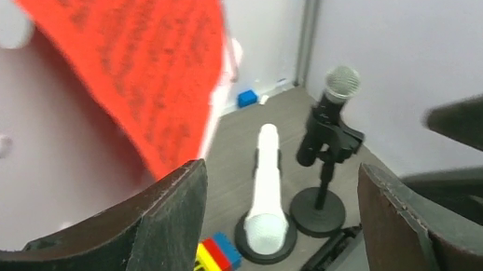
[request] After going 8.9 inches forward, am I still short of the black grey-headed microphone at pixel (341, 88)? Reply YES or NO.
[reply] YES
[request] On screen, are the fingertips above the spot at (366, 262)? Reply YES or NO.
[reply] YES.
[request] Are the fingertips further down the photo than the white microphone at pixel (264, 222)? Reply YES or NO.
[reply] NO.
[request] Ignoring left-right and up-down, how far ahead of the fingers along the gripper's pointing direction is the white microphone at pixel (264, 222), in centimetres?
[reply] 12.9 centimetres from the fingertips.
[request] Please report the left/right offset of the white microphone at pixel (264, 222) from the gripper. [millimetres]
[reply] 24 millimetres to the left, more or less.
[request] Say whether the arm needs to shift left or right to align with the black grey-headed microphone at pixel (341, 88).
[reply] Going by the photo, right.
